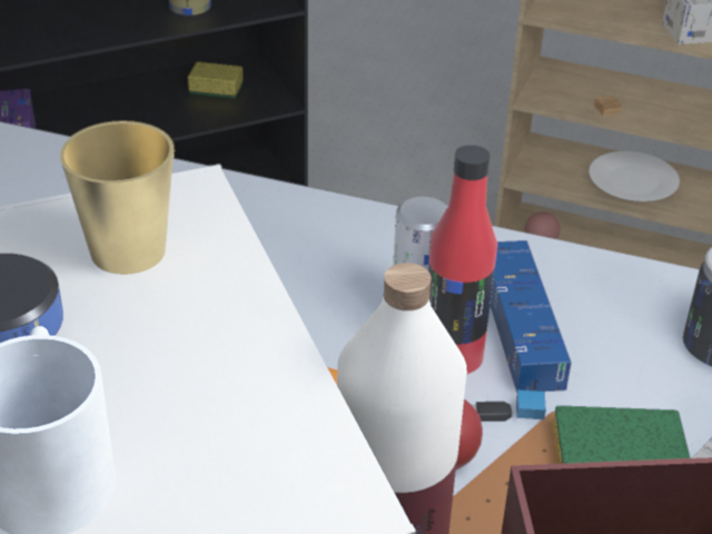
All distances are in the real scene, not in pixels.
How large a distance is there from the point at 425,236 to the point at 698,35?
1018 mm

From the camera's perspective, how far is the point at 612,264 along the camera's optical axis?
1.326 metres

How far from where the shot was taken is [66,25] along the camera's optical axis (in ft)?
7.103

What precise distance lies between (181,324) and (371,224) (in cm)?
52.4

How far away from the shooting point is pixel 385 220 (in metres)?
1.378

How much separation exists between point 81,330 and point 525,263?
1.772ft

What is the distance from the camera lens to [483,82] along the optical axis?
9.423 ft

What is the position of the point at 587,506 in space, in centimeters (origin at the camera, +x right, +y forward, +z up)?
(15.3, 82.1, -15.8)

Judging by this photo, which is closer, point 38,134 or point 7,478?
point 7,478

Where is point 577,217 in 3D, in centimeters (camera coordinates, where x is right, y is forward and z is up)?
(43.6, 245.0, 9.7)

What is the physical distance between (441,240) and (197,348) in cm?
32.0

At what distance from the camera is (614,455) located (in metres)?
1.072

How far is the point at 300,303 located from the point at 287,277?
1.73 inches

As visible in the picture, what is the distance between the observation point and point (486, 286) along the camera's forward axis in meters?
1.128

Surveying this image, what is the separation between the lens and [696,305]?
1.181 meters

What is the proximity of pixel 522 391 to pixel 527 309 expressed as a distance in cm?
9.3

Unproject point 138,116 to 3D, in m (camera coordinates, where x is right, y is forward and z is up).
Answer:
(-0.408, 2.322, 0.283)

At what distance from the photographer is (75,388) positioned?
749 millimetres

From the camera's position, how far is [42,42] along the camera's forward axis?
83.17 inches
